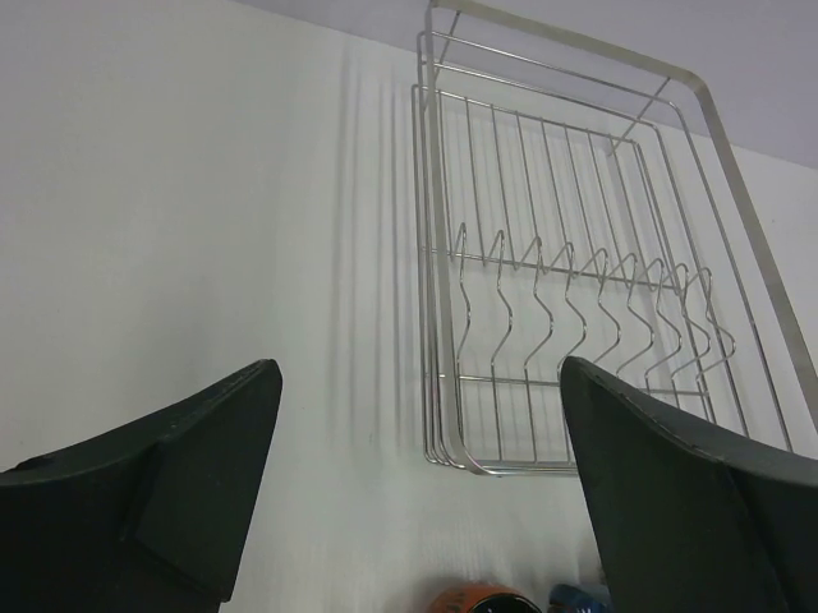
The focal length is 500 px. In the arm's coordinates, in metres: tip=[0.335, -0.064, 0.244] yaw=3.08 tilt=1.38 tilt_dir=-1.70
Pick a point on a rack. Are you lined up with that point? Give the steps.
Rack: pixel (566, 229)
Going straight down, the gripper lands at: (311, 486)
Gap right in the picture ≈ 0.231 m
Gap up in the picture ≈ 0.263 m
Picture right, in the arm's axes = (cos(yaw), sin(yaw)) = (cos(3.08), sin(3.08)) = (-0.998, 0.062)
Picture up, in the arm's axes = (-sin(yaw), cos(yaw)) = (-0.062, -0.998)
Move = gap right · picture right + gap up · picture up = 0.231 · (-0.998, 0.062) + 0.263 · (-0.062, -0.998) = (-0.247, -0.248) m
Goal = tip + move = (0.335, -0.064) + (-0.247, -0.248) = (0.088, -0.312) m
Length of the move = √((-0.247)² + (-0.248)²) = 0.350 m
Lined up (within 0.02 m)? 0.350 ≥ 0.02, so no
